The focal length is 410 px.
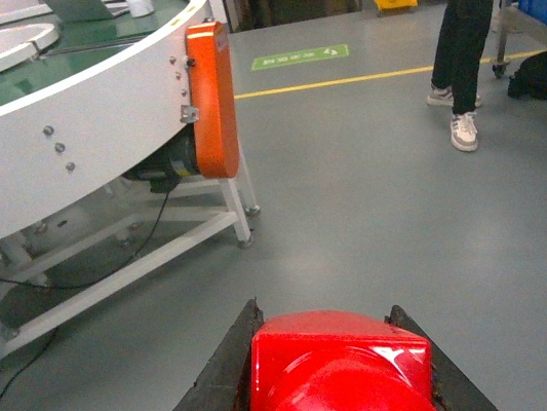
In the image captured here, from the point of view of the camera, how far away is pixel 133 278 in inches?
56.15

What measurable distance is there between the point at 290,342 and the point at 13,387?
64.32 inches

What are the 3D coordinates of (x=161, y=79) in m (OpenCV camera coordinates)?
(-0.292, -0.327, 1.094)

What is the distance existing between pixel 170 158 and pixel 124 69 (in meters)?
0.326

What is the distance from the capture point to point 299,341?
72mm

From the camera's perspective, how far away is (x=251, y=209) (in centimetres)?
181.8

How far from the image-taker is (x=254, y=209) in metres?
1.817

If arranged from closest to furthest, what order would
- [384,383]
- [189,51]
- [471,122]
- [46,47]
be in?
[384,383], [189,51], [46,47], [471,122]

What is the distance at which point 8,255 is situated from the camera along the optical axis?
61.76 inches

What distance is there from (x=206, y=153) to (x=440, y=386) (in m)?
1.182

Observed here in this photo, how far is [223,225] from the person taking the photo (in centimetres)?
156.7

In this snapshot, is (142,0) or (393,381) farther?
(142,0)

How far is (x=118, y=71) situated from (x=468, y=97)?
1.633 meters

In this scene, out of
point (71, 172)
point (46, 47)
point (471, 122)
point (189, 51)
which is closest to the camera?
point (71, 172)

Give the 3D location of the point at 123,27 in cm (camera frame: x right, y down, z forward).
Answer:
(-54.1, -64.3, 152.5)

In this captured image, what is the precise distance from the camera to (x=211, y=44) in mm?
1161

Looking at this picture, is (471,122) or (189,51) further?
(471,122)

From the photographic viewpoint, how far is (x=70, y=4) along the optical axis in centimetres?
170.4

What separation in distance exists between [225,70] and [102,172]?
0.480m

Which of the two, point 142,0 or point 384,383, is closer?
point 384,383

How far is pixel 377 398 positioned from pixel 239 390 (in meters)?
0.023

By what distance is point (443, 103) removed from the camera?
230.6 cm

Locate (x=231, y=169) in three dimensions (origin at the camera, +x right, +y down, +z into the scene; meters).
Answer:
(-0.130, -0.111, 1.278)
